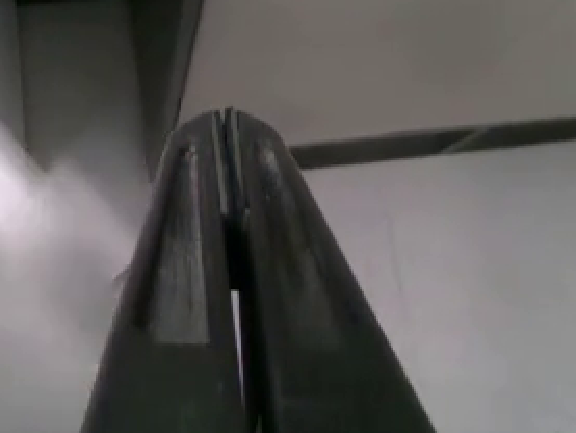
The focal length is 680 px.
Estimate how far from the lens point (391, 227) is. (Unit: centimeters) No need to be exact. I'd estimate 112 cm.
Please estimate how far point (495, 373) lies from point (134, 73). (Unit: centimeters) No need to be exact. Somewhere around 73 cm.
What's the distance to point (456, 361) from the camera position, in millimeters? I'd estimate 1117 mm.
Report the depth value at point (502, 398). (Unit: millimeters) It's roughly 1128 mm from the lens.
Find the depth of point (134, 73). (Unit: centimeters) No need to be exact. Estimated at 104 cm.
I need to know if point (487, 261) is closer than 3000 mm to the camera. yes
